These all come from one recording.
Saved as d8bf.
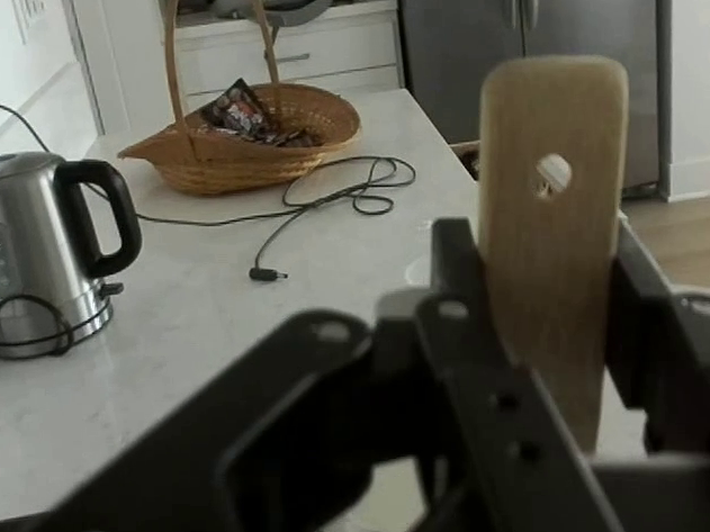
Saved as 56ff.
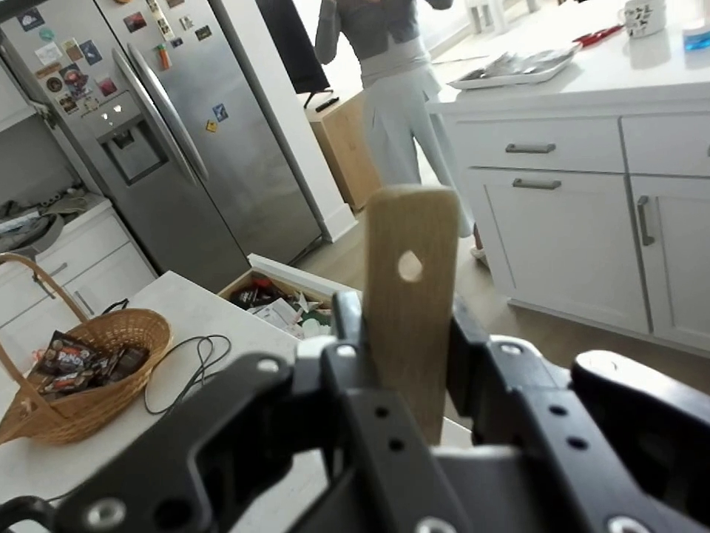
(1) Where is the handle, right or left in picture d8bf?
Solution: left
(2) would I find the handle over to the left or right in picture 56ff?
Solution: right
